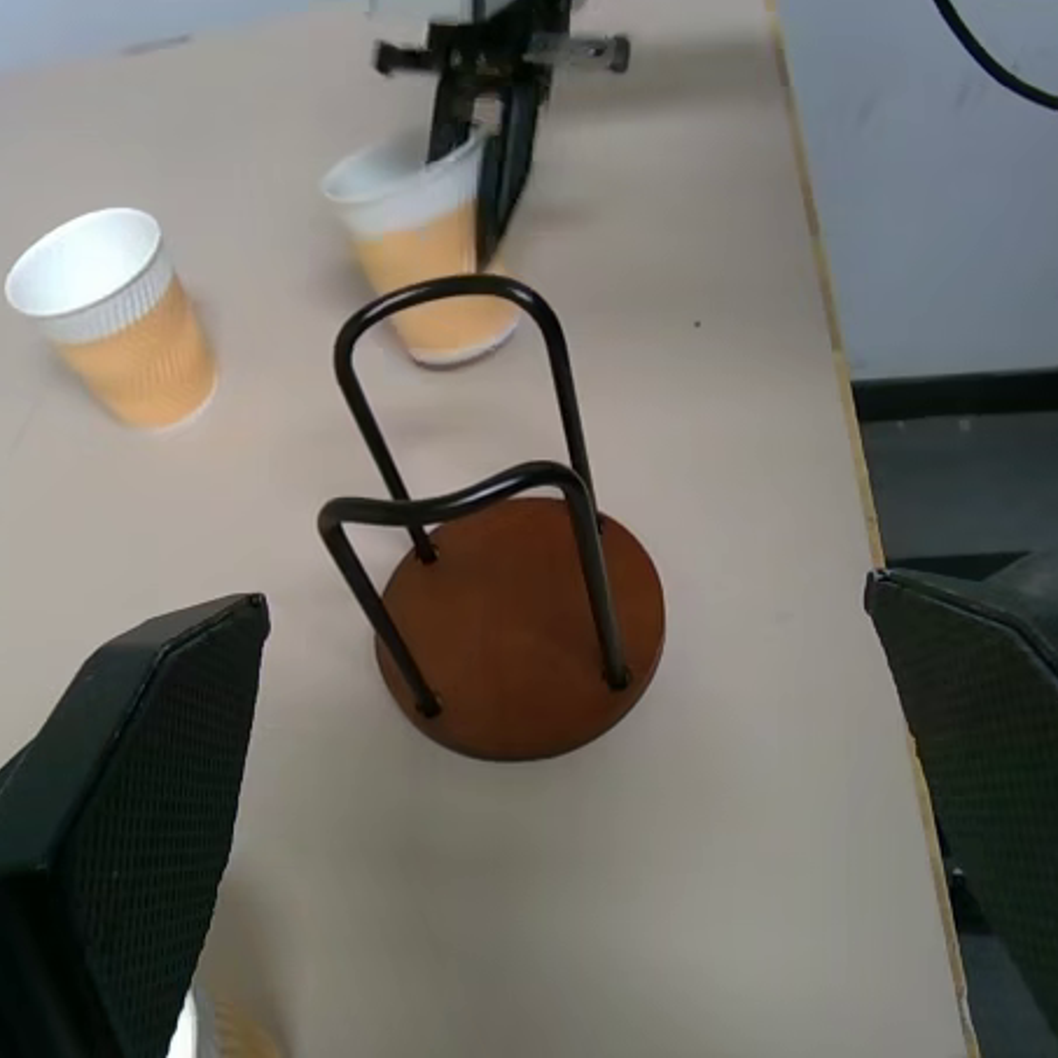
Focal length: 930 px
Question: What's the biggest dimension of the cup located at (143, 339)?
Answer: The longest side of the cup located at (143, 339) is approximately 10.0 cm.

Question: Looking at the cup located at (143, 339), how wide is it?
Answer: For the cup located at (143, 339), the width is 5.8 cm.

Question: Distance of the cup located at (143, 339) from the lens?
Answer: The camera is separated from the cup located at (143, 339) by 38.8 cm.

